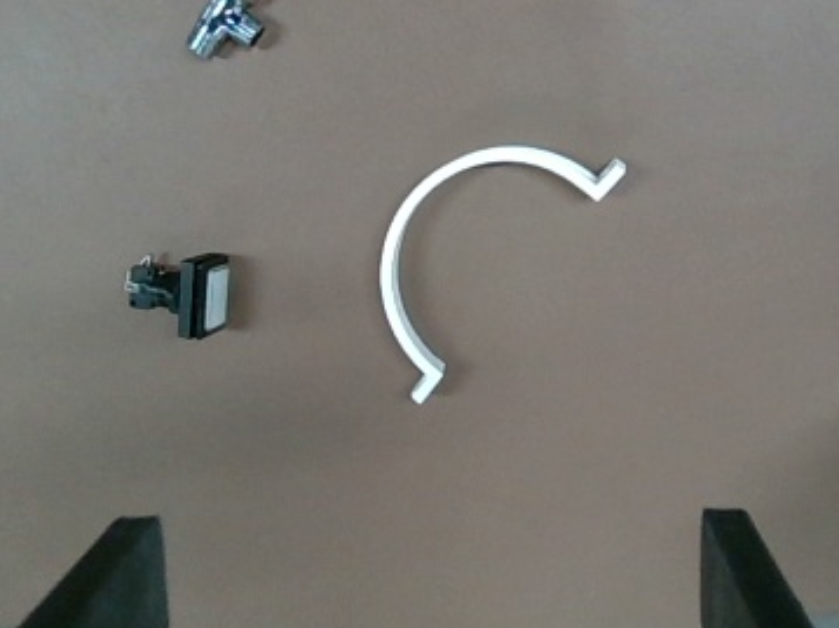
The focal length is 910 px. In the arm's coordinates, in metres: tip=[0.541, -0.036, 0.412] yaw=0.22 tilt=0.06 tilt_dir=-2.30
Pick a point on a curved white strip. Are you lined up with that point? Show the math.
Curved white strip: at (500, 155)
Where the gripper would land: (513, 203)
Error right in the image ≈ -0.007 m
Error up in the image ≈ 0.031 m
Image right, in the arm's axes = (cos(yaw), sin(yaw)) = (cos(0.22), sin(0.22)) = (0.976, 0.218)
Image up, in the arm's axes = (-sin(yaw), cos(yaw)) = (-0.218, 0.976)
Move = error right × image right + error up × image up = -0.007 × (0.976, 0.218) + 0.031 × (-0.218, 0.976) = (-0.014, 0.029) m
Target = tip + move = (0.541, -0.036) + (-0.014, 0.029) = (0.527, -0.007) m
Distance to move = √((-0.014)² + 0.029²) = 0.032 m
Lined up (within 0.02 m)? 0.032 ≥ 0.02, so no
